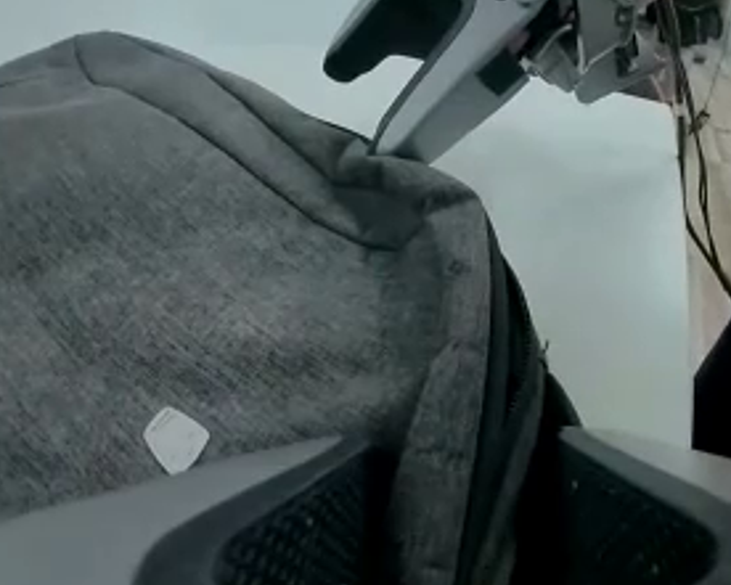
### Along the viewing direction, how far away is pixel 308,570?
75 mm

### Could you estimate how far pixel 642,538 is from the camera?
57 mm

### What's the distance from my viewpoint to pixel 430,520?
84 mm

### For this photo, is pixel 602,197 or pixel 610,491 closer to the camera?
pixel 610,491

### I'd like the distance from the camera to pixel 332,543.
83 mm

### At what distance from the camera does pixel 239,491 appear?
70 mm

